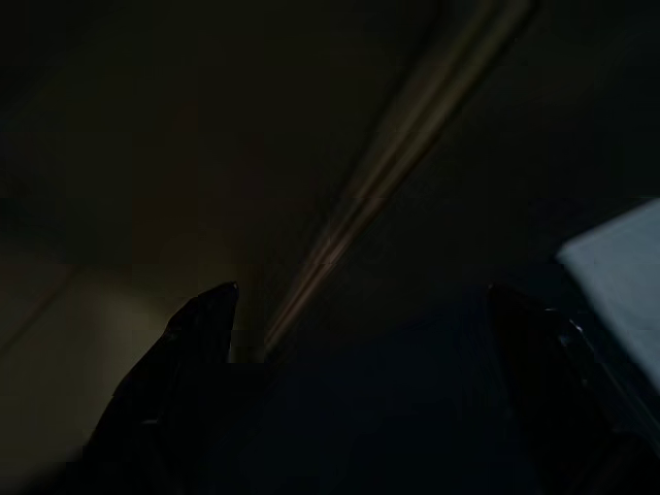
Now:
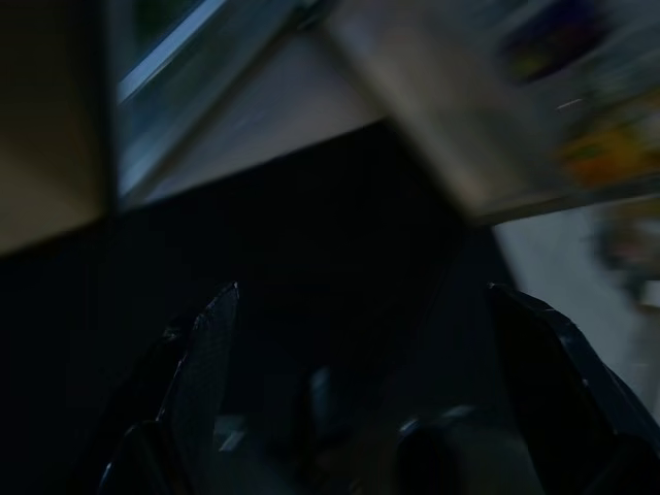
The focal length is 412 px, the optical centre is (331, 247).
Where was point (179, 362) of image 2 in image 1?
on the gripper
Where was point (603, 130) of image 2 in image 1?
out of view
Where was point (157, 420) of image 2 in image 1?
on the gripper
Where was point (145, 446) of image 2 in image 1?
on the gripper
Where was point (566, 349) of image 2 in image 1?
on the gripper
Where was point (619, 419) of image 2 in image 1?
on the gripper
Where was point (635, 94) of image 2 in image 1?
out of view
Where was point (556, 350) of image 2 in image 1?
on the gripper
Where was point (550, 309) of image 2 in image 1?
on the gripper
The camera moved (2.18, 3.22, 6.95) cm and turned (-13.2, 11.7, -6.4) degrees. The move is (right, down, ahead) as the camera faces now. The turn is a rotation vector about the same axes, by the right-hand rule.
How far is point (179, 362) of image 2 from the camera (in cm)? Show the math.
Match in image 1: it moves with the camera, so can't triangulate
Depth ≈ 7.5 cm
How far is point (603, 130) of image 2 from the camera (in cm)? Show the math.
Match in image 1: out of view, so can't triangulate
Depth ≈ 46.8 cm
